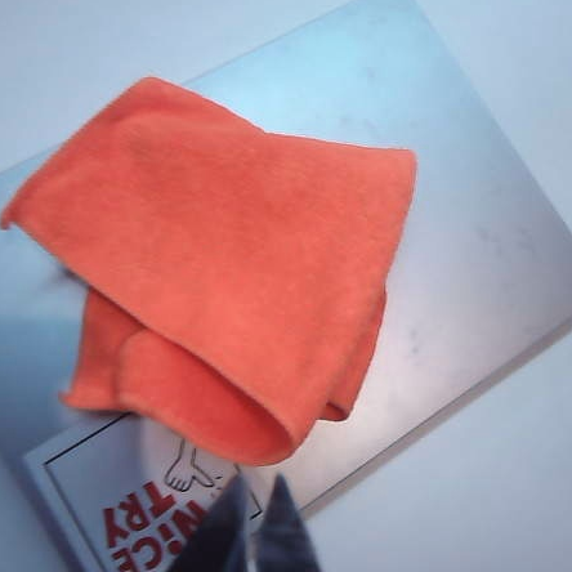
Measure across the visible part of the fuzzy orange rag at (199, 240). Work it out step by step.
True size ≈ 15.2 cm
Opposite edges: (149, 416), (235, 116)
Size in the image = √((235 - 149)² + (416 - 116)²) = 312 px
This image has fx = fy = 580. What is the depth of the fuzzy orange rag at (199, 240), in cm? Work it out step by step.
Distance from the camera = focal length · true size / size in the image = 580 · 15.2 / 312 = 28.3 cm
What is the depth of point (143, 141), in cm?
28.5
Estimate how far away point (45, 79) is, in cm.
34.3
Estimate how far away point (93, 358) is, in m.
0.288
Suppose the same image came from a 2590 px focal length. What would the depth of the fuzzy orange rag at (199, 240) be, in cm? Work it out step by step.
Distance from the camera = focal length · true size / size in the image = 2590 · 15.2 / 312 = 126.2 cm
